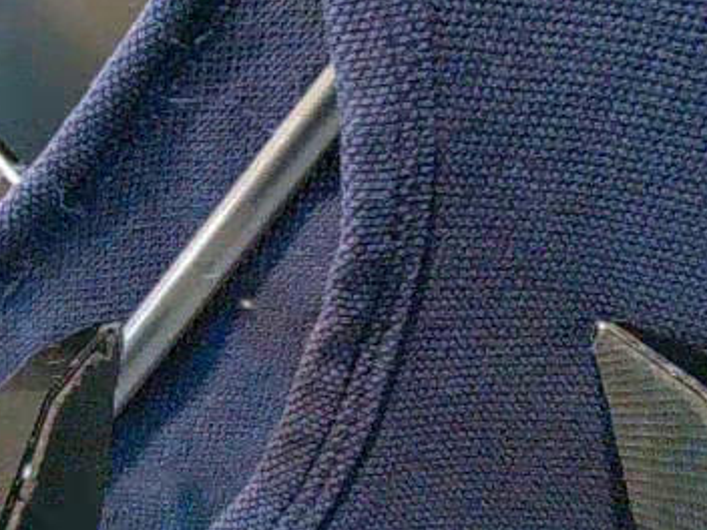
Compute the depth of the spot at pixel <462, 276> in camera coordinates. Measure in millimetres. 107 millimetres
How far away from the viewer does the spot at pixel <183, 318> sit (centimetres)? 11.6 centimetres
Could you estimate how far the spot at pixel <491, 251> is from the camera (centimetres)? 10.7 centimetres
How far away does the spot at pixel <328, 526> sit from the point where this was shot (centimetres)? 11.4 centimetres
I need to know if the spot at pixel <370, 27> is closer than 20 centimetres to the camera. Yep
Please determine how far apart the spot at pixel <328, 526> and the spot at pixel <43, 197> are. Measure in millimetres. 60 millimetres
